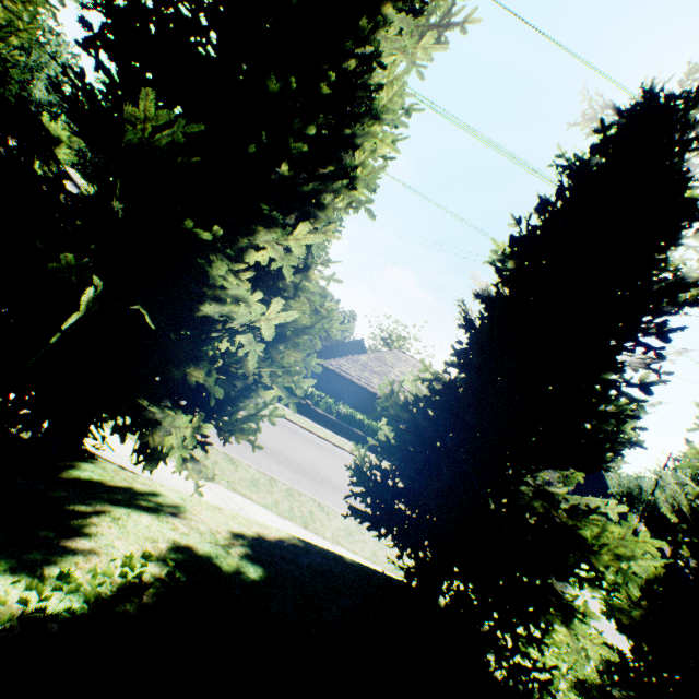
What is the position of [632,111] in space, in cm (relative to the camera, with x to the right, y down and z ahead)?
(415, -348, 512)

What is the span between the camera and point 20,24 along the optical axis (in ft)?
18.1

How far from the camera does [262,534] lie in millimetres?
4895

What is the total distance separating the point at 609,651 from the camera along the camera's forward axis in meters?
4.12

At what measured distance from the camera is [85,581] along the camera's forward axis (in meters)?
2.89

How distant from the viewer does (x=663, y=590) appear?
5.88 meters

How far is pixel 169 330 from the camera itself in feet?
11.9

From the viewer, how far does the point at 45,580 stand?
8.79 feet

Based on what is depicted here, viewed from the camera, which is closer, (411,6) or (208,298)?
(208,298)

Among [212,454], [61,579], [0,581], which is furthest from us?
[212,454]

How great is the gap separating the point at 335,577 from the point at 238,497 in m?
3.64

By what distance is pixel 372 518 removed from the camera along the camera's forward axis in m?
4.87

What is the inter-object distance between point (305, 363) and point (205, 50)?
492 centimetres

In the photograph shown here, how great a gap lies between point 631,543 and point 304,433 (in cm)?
1498

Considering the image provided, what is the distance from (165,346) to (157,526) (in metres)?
2.19

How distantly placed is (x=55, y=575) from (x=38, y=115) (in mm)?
69858

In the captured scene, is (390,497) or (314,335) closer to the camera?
(314,335)

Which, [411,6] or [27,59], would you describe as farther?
[27,59]

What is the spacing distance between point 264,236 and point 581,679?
25.1 feet

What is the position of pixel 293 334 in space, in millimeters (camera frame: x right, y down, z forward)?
(-689, -181, 4281)

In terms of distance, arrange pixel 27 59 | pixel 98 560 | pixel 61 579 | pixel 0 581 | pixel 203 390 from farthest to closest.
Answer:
pixel 27 59
pixel 203 390
pixel 98 560
pixel 61 579
pixel 0 581

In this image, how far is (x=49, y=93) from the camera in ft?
179

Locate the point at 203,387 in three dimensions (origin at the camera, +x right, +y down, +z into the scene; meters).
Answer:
(-1.96, 0.51, 4.71)
